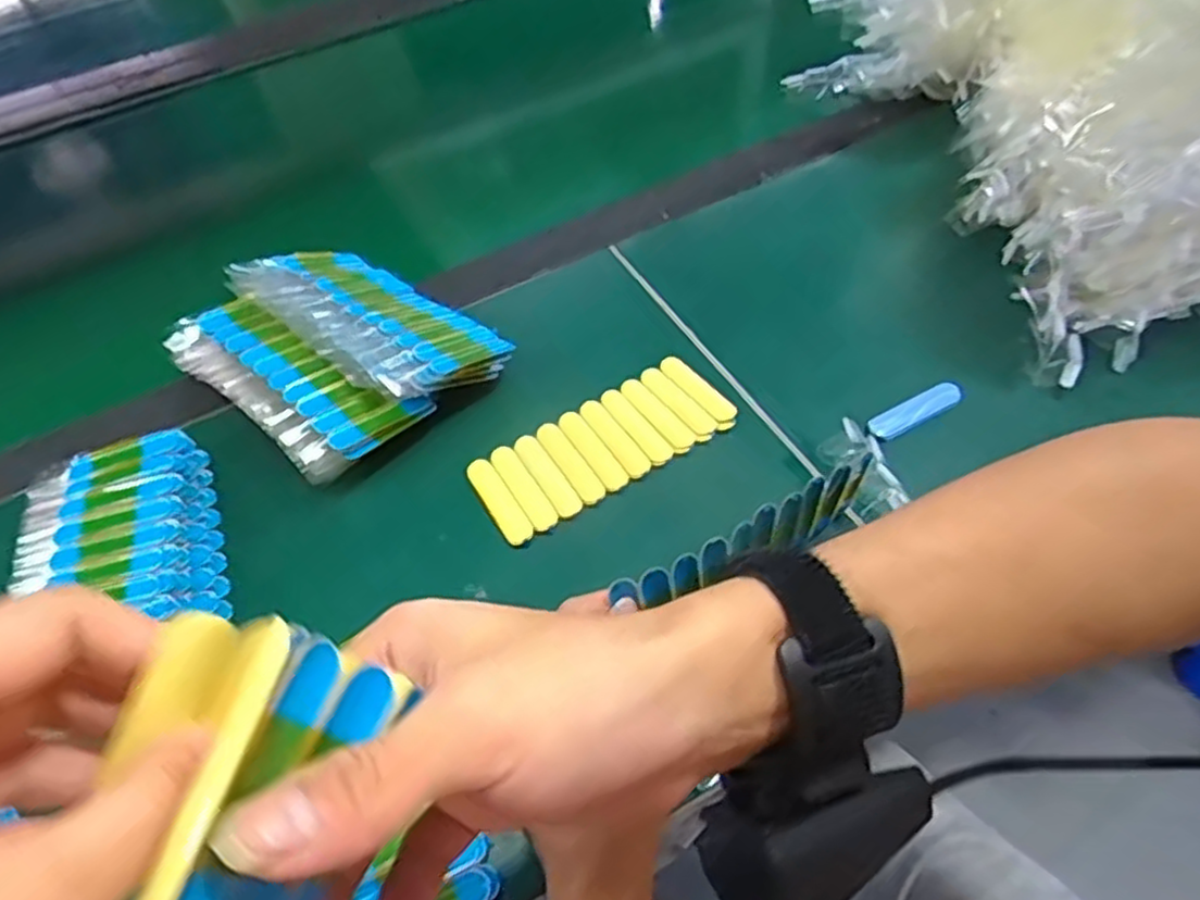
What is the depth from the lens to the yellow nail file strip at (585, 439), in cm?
46.1
